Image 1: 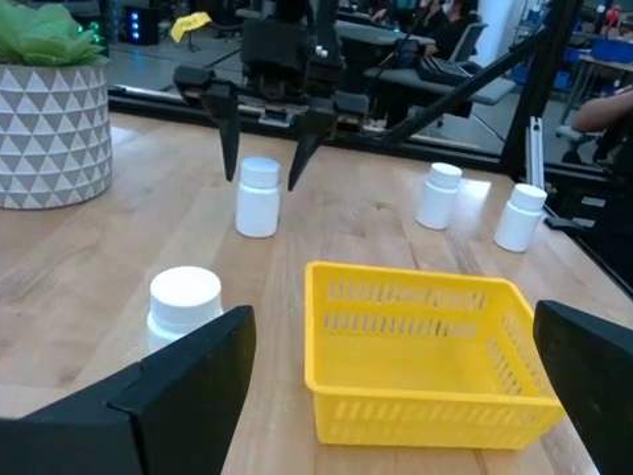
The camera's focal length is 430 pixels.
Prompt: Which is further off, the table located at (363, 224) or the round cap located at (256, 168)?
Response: the table

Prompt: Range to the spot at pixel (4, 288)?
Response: about 31.0 cm

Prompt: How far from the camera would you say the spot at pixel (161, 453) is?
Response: about 6.6 cm

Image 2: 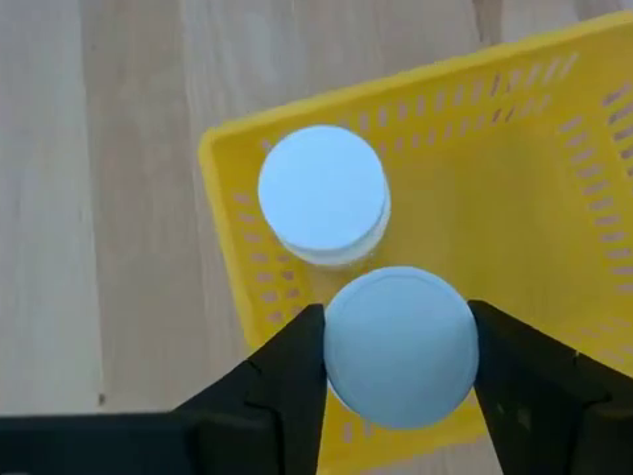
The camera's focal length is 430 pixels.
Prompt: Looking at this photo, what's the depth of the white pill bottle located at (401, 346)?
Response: about 8.8 cm

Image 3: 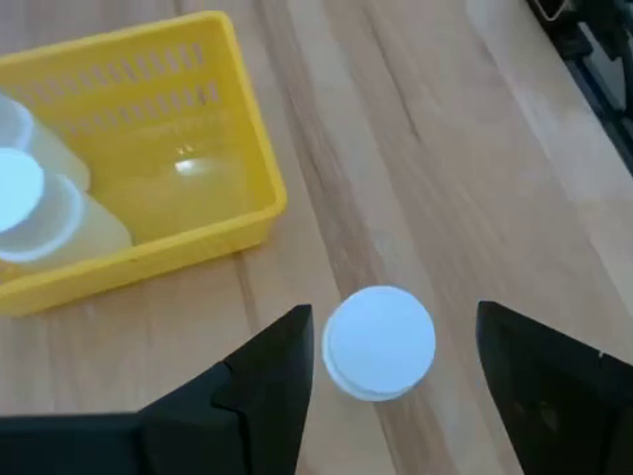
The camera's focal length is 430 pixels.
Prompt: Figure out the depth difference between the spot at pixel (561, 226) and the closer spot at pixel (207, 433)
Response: about 17.0 cm

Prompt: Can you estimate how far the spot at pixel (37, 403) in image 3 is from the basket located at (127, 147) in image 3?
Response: about 13.3 cm

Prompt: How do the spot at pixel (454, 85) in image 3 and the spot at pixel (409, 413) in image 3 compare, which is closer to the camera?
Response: the spot at pixel (409, 413) in image 3

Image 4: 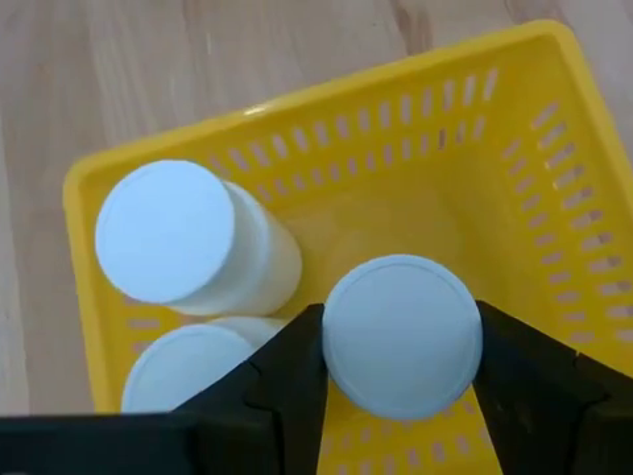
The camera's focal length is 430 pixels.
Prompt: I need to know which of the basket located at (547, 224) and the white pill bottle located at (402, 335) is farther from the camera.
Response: the basket

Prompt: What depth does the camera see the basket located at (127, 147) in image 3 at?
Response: about 24.4 cm

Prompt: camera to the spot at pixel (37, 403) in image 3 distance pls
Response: about 19.9 cm

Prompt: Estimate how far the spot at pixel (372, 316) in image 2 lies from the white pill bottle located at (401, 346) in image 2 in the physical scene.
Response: about 0.9 cm

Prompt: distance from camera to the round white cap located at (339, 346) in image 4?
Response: about 8.4 cm

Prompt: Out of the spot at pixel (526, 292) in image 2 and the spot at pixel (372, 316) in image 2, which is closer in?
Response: the spot at pixel (372, 316) in image 2

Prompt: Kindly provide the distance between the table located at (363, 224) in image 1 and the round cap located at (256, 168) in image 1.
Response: about 14.0 cm

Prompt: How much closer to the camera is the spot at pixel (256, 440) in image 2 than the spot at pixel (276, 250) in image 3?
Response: 16.8 cm

